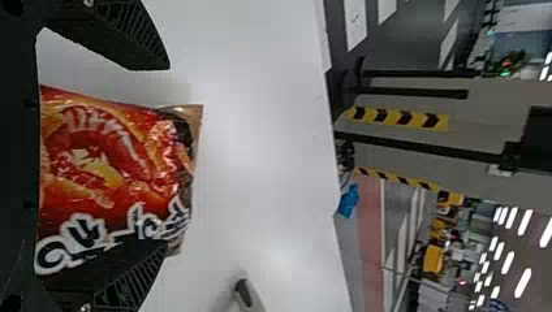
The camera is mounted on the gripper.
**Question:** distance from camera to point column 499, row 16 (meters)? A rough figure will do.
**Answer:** 12.2 metres

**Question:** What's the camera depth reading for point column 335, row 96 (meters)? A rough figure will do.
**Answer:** 2.3 metres

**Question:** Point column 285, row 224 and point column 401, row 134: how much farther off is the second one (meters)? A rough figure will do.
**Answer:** 1.8 metres

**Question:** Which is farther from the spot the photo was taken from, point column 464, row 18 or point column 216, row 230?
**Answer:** point column 464, row 18

